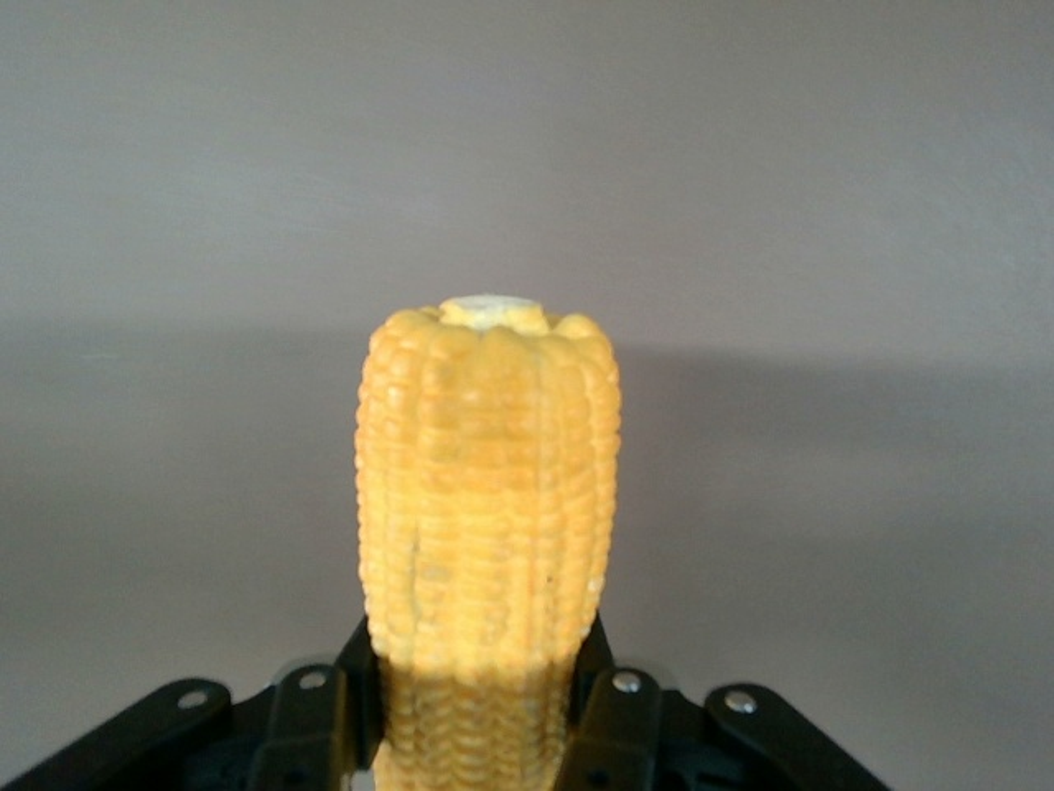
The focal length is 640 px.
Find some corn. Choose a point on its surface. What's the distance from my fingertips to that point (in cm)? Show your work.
Where the fingertips would meet: pixel (489, 630), depth ~ 16.4 cm
Corn: pixel (488, 416), depth ~ 10.3 cm
Forward = object depth - fingertip depth = 10.3 - 16.4 = -6.1 cm
Right of the fingertips ~ 0.4 cm
Down from the fingertips ~ -5.7 cm
Straight-line distance = sqrt(forward**2 + right**2 + down**2) = sqrt((-6.1)**2 + 0.4**2 + (-5.7)**2) = 8.4 cm
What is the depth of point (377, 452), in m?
0.11
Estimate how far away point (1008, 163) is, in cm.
22.0
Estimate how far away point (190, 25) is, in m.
0.23
